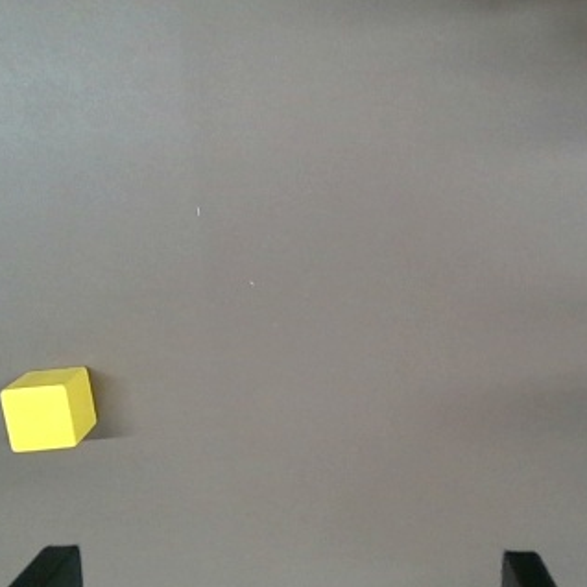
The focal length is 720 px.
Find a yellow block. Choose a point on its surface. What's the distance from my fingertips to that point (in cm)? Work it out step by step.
Where the fingertips would meet: at (299, 569), depth ≈ 16.4 cm
Yellow block: at (48, 407), depth ≈ 51.7 cm
Forward = object depth - fingertip depth = 51.7 - 16.4 = 35.3 cm
Right of the fingertips ≈ -20.5 cm
Down from the fingertips ≈ 1.1 cm
Straight-line distance = sqrt(forward^2 + right^2 + down^2) = sqrt(35.3^2 + (-20.5)^2 + 1.1^2) = 40.8 cm
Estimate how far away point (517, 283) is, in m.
0.55
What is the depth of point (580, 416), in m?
0.57
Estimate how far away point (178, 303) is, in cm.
55.6
